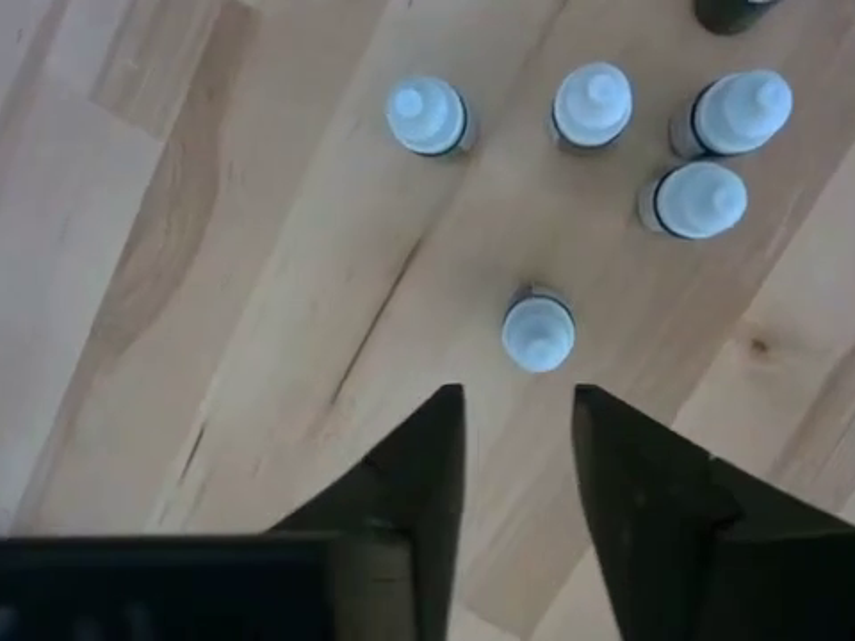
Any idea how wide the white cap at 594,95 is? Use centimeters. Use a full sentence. In reality, the white cap at 594,95 is 1.7 centimeters wide.
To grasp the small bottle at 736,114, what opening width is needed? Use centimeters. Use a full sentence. To grasp the small bottle at 736,114, the gripper must open about 1.7 centimeters.
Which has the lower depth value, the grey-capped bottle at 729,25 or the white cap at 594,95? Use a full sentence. Comparing how far the grey-capped bottle at 729,25 and the white cap at 594,95 are from the camera, the nearer is the white cap.
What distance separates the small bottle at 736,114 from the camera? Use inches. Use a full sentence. The camera sees the small bottle at 736,114 at a depth of 4.8 inches.
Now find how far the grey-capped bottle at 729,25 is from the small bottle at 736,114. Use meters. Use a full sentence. distance from the small bottle at 736,114 to the grey-capped bottle at 729,25 is roughly 0.047 meters
